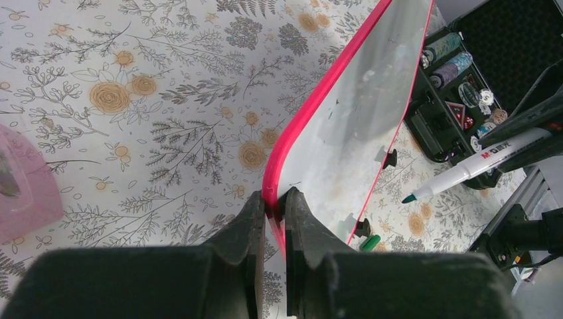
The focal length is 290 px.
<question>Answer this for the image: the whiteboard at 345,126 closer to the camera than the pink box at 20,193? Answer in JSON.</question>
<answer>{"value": true}</answer>
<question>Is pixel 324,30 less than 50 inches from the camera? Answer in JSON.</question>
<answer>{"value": true}</answer>
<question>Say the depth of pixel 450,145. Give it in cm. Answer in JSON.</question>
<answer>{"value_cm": 57.2}</answer>
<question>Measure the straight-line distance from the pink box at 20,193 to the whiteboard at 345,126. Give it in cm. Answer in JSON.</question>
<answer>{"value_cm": 26.9}</answer>
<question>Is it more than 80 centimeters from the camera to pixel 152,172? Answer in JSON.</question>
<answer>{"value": false}</answer>
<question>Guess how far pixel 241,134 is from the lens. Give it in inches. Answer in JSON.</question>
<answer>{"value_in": 15.4}</answer>
